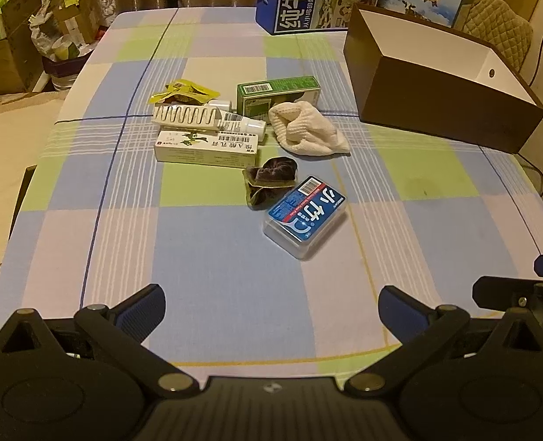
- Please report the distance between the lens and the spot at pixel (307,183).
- 35.7 cm
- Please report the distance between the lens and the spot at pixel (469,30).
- 72.0 cm
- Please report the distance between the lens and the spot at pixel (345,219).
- 37.3 cm
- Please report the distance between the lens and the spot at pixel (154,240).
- 33.1 cm
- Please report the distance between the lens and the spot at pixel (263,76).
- 52.9 cm
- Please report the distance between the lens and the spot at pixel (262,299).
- 30.6 cm
